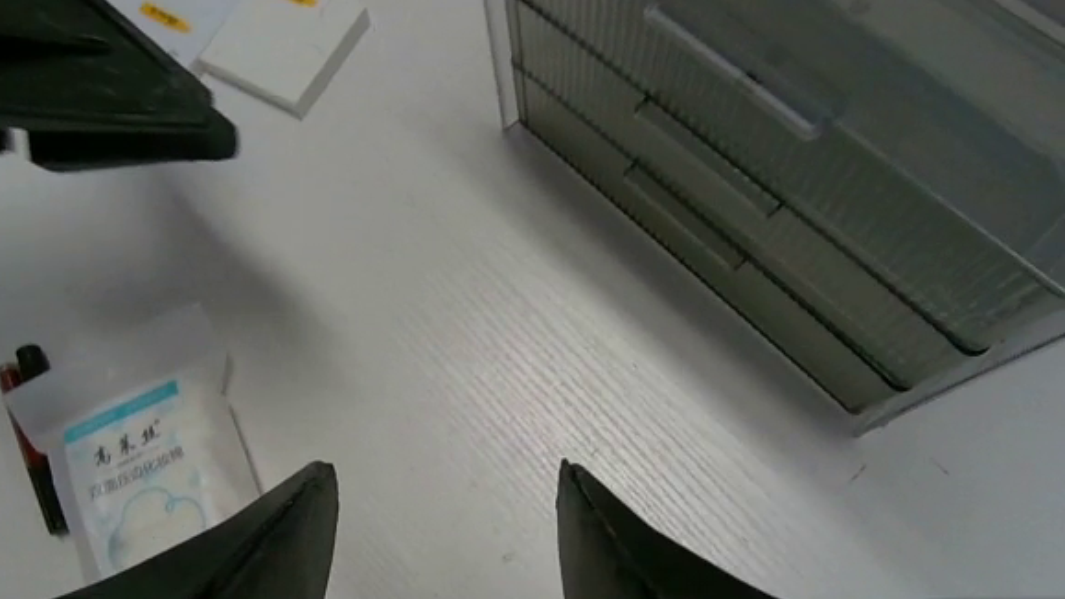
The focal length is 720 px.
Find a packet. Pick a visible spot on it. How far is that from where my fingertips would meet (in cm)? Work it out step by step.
Where the fingertips would meet: at (446, 480), depth ≈ 14.9 cm
Packet: at (131, 421), depth ≈ 35.5 cm
Forward = object depth - fingertip depth = 35.5 - 14.9 = 20.6 cm
Right of the fingertips ≈ -16.5 cm
Down from the fingertips ≈ -0.6 cm
Total distance = √(forward² + right² + down²) = √(20.6² + (-16.5)² + (-0.6)²) = 26.4 cm
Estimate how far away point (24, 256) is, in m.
0.430
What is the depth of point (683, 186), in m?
0.322
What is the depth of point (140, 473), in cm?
34.4
